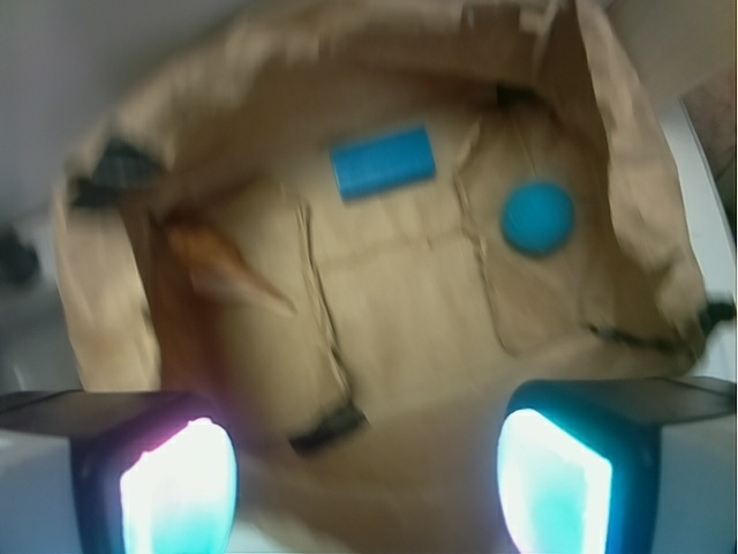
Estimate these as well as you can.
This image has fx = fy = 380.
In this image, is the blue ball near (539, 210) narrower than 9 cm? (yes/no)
yes
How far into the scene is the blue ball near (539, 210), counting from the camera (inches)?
8.4 in
